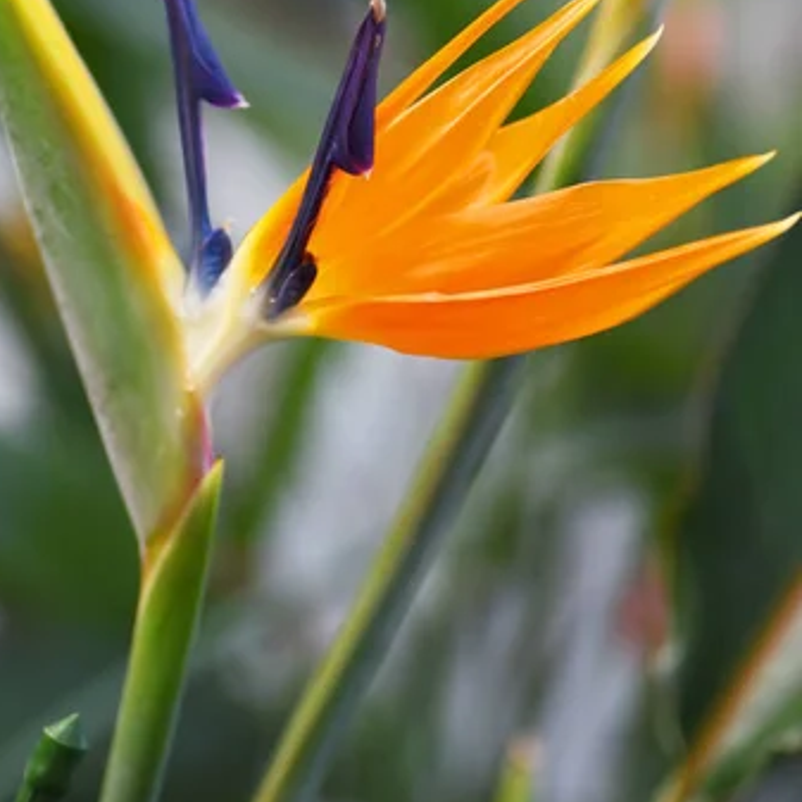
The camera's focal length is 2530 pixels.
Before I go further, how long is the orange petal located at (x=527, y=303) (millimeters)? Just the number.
108
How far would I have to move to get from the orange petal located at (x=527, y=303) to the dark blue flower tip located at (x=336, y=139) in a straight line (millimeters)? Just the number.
53
